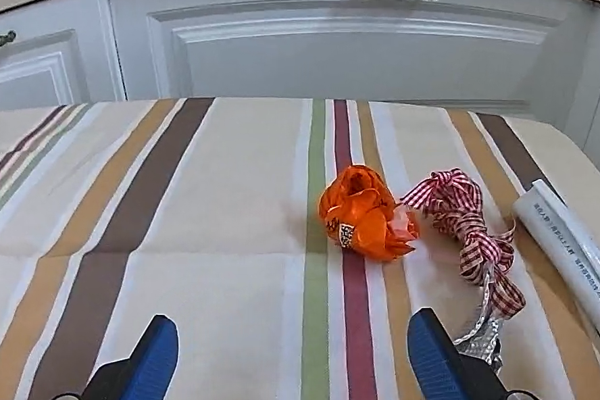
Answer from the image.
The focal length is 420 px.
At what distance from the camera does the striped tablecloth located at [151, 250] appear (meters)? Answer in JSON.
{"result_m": 0.229}
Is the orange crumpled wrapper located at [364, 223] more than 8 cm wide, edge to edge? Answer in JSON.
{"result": false}
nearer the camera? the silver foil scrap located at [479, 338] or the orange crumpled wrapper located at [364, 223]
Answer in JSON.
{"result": "silver foil scrap"}
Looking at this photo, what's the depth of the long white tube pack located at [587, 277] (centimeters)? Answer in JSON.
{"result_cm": 18.5}
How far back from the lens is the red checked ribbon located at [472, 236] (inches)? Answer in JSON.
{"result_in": 8.1}
